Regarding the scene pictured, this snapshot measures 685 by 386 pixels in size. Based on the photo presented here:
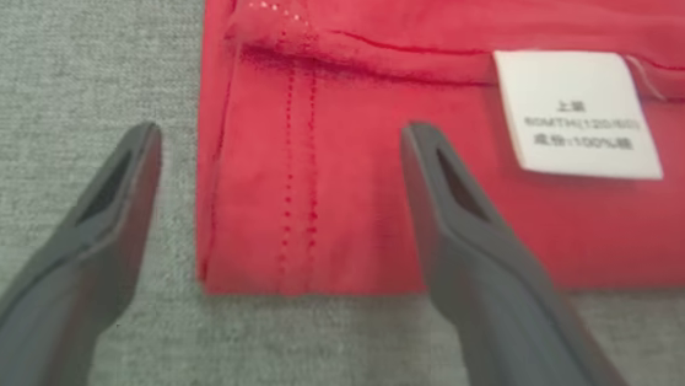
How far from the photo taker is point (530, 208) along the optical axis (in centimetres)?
12.5

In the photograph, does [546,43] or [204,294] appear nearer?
[204,294]

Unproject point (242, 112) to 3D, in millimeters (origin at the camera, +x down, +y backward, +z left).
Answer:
(-17, -126, 21)

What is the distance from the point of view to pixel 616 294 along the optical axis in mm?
135

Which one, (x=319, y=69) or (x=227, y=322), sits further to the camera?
(x=319, y=69)

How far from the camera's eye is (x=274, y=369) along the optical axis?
111mm

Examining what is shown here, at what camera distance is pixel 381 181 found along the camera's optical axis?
124 millimetres

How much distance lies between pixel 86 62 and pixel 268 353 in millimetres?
79

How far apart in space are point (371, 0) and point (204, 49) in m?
0.041

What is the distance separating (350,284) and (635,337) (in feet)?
0.195

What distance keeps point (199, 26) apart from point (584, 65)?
3.59 inches

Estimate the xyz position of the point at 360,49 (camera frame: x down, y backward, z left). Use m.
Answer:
(-0.032, -0.133, -0.004)

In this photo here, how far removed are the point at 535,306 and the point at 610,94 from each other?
7.5cm

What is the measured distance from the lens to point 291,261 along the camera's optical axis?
0.378 feet

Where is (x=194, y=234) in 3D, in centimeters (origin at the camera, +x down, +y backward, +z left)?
(0.8, -12.1, 3.0)

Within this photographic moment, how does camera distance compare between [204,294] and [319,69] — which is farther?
[319,69]

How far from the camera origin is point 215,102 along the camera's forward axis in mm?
129

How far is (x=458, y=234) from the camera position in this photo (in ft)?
0.286

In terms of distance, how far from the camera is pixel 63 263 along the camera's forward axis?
7.4cm

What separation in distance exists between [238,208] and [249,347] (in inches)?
1.01

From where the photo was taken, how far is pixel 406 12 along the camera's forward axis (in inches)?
5.50
